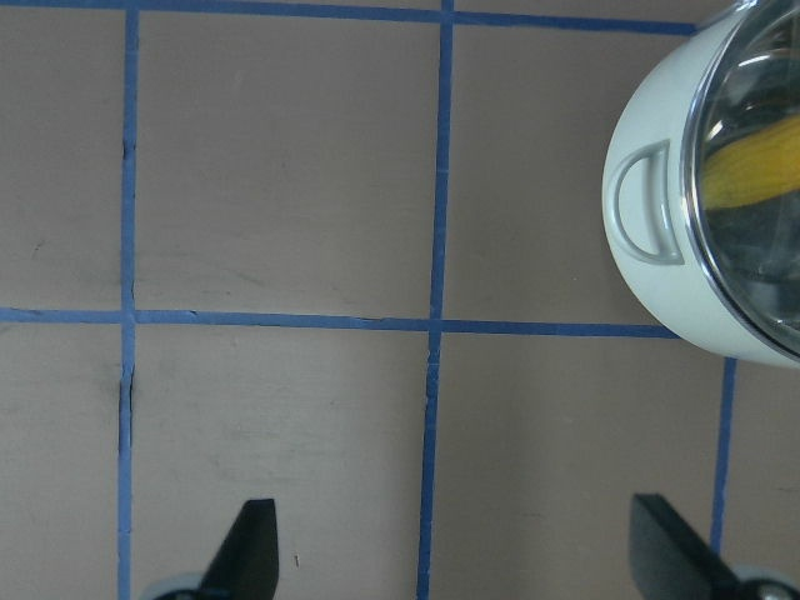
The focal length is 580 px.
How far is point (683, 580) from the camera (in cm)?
11.7
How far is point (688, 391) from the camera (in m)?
0.465
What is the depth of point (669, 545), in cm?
12.3
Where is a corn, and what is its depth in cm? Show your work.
Pixel: (756, 169)
Edge pixels: (744, 138), (764, 200)
Apparent size = sqrt((764 - 744)^2 + (200 - 138)^2) = 65 px
Real size ≈ 4.3 cm
Depth = focal length * real size / apparent size = 580 * 4.3 / 65 = 38.4 cm
